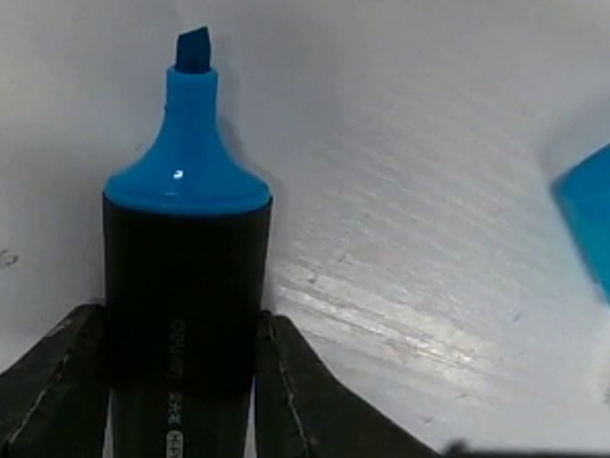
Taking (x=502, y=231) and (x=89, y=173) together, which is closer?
(x=89, y=173)

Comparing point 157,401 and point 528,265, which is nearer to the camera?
point 157,401

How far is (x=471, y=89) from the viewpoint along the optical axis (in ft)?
0.47

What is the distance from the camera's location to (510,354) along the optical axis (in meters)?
0.17

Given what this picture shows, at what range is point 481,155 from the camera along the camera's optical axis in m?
0.15

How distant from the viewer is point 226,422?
144 mm

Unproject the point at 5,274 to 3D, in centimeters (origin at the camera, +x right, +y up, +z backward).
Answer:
(-5.4, -0.8, -13.9)

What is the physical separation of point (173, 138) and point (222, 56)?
0.65 inches

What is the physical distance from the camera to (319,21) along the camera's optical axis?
0.13m

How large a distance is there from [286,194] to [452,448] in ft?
0.23

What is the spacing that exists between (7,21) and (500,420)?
125 millimetres

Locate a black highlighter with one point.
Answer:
[183,261]

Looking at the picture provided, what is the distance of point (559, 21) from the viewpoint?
0.465ft

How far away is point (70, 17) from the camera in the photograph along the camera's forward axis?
0.408ft

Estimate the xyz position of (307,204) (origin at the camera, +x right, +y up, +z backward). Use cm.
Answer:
(0.0, 0.4, -14.6)

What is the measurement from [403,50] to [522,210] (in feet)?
0.13

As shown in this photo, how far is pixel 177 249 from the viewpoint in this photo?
127 millimetres
